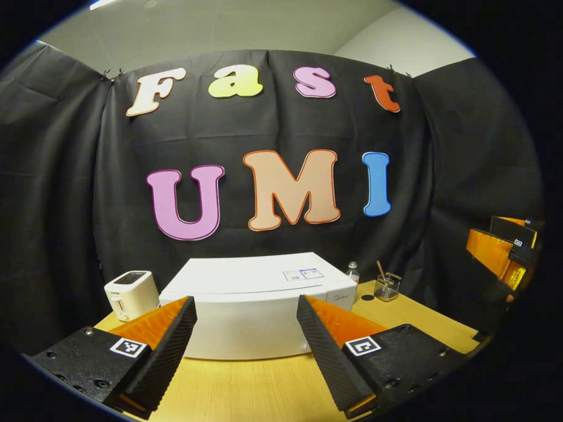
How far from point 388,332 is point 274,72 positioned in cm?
97.8

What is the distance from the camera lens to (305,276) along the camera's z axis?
42.0 cm

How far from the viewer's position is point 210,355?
1.039 feet

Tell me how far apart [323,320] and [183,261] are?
69.3cm

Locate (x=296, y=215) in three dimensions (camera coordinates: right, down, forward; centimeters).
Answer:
(5.4, 1.9, 71.9)

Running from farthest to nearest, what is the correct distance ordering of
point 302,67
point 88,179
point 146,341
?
point 302,67 → point 88,179 → point 146,341

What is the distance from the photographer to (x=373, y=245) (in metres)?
0.787

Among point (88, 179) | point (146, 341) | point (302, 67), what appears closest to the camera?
point (146, 341)

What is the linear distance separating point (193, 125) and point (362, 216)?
0.779 m

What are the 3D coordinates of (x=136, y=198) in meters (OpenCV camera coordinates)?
(-0.546, -0.058, 0.619)

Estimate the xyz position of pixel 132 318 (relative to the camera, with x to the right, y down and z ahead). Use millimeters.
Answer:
(-434, 382, 402)

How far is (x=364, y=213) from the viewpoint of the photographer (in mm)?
773

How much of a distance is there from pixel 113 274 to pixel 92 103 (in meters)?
0.932

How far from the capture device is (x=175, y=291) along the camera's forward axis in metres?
0.319

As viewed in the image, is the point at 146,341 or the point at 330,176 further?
the point at 330,176

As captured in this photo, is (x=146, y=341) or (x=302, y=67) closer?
(x=146, y=341)

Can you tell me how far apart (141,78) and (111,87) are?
0.181 metres

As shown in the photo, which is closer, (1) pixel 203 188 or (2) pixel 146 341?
(2) pixel 146 341

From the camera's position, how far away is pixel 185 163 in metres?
0.650

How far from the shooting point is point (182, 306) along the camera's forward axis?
0.373ft

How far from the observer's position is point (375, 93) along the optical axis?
2.472 feet

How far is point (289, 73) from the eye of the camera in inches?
27.49

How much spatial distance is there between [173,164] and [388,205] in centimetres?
88.5
